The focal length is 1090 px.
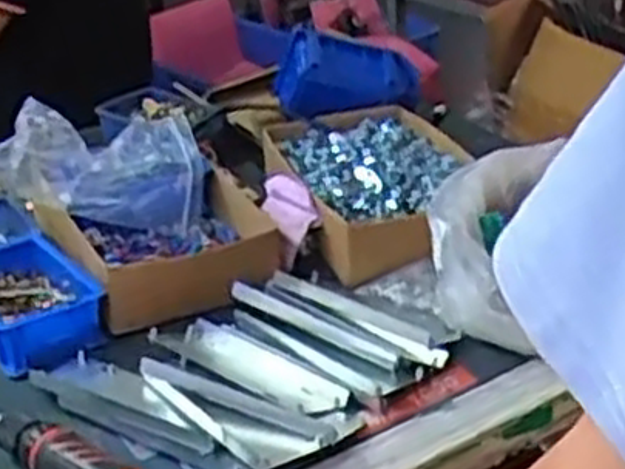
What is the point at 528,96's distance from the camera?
5.203 ft

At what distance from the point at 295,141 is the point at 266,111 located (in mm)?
120

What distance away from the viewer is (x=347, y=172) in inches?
44.48

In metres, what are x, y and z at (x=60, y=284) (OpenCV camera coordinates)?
(-0.234, 0.047, 1.039)

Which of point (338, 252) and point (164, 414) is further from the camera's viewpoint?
point (338, 252)

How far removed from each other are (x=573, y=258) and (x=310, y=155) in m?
0.854

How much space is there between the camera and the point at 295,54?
4.060 ft

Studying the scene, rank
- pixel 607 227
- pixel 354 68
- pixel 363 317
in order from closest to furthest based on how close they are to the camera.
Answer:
pixel 607 227
pixel 363 317
pixel 354 68

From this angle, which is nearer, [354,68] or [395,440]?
[395,440]

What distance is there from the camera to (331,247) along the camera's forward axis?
1.043m

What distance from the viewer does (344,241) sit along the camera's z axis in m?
1.048

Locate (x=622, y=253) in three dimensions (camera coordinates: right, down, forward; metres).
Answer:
(0.093, 0.006, 0.322)

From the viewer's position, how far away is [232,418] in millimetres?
839

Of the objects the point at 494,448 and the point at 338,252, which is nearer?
the point at 494,448

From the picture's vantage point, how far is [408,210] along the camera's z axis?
3.535 ft

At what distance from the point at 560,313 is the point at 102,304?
0.696 m

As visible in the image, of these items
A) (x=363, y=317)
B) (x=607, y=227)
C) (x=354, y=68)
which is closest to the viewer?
(x=607, y=227)

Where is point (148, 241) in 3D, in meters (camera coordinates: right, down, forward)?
(-0.163, 0.007, 1.107)

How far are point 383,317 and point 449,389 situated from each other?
106 millimetres

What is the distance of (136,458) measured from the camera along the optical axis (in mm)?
848

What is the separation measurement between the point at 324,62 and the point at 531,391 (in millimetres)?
505

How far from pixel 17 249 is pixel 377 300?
13.52 inches

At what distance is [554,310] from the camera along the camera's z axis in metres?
0.340
